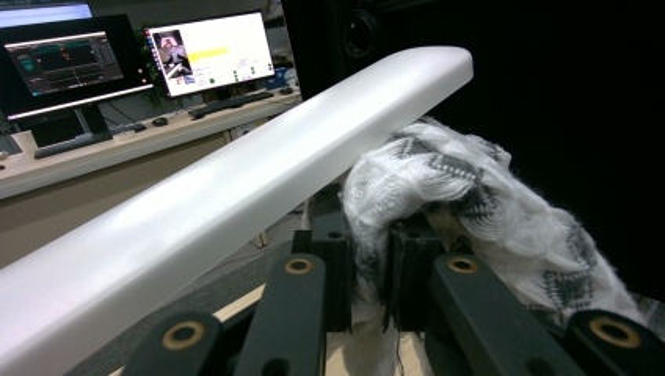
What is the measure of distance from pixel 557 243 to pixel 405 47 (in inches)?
50.23

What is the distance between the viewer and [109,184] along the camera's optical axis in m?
1.37

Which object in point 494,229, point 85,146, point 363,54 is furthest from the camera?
point 85,146

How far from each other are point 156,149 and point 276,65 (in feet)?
3.18

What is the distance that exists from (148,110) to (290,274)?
9.125 feet

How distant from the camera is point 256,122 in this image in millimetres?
1665

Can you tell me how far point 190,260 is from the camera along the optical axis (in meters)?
0.09

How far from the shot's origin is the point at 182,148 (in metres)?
1.50

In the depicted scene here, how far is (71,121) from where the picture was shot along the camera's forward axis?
5.422 ft

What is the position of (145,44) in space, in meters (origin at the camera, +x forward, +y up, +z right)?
(1.702, 0.728, -0.942)

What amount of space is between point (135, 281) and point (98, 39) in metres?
1.94

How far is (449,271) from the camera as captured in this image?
0.07 m

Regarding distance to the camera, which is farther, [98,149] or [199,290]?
[199,290]

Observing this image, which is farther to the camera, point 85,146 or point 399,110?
point 85,146

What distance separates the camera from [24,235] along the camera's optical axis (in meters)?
1.25

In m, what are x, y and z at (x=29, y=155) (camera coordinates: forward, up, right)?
(1.467, 0.144, -1.317)

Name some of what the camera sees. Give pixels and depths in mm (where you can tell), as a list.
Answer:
- black-and-white patterned cloth [469,195]: 82 mm
- bar [234,180]

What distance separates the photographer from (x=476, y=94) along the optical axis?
3.643ft
